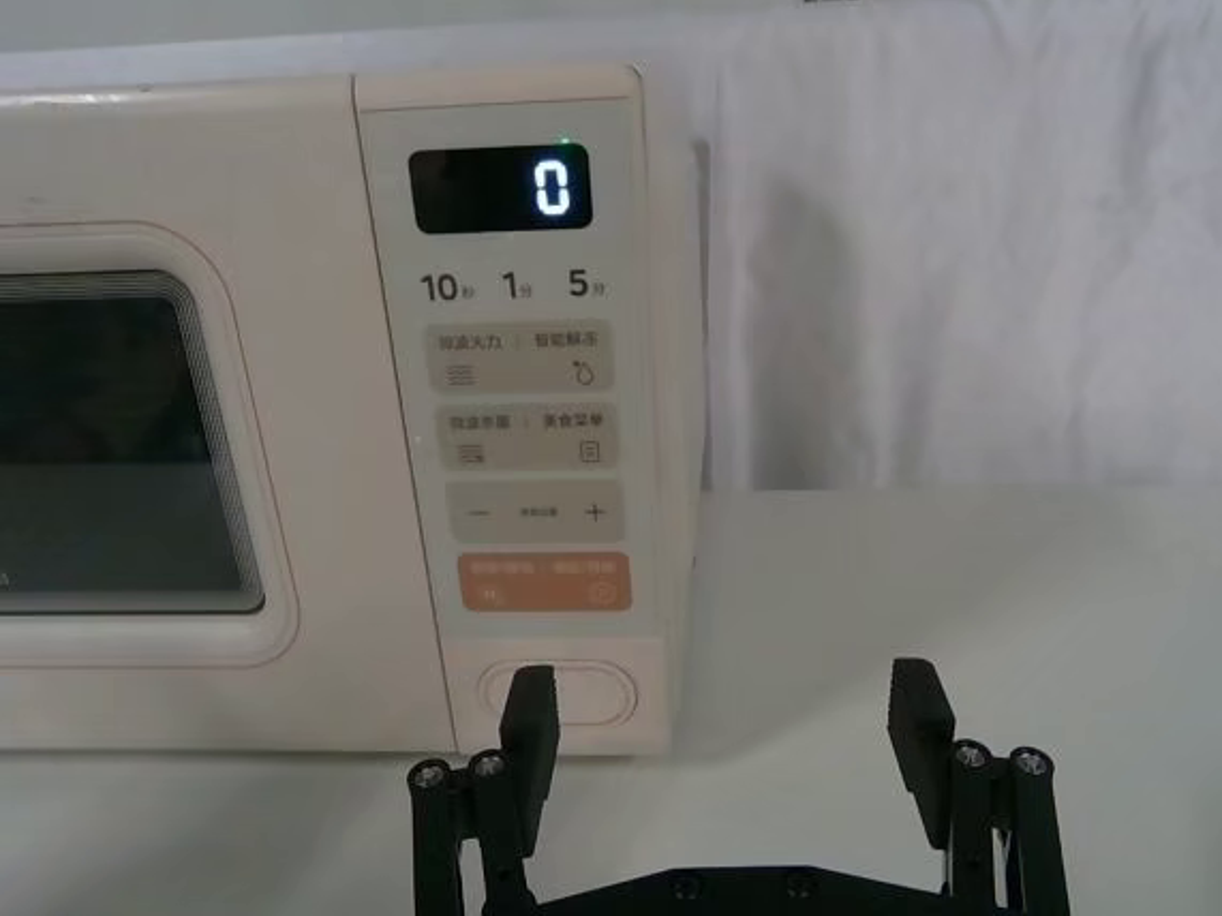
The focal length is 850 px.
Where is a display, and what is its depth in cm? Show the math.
Position in the image: (501, 187)
Endpoints: (413, 194), (590, 183)
Span in pixels = sqrt((590 - 413)^2 + (194 - 183)^2) = 177 px
Actual span ≈ 5.2 cm
Distance = focal length * actual span / span in pixels = 850 * 5.2 / 177 = 25.0 cm
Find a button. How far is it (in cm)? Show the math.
Position in the image: (493, 510)
Endpoints: (450, 511), (621, 511)
Span in pixels = 621 - 450 = 171 px
Actual span ≈ 5.7 cm
Distance = focal length * actual span / span in pixels = 850 * 5.7 / 171 = 28.3 cm
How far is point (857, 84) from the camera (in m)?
0.55
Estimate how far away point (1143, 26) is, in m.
0.53
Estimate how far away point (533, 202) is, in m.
0.24
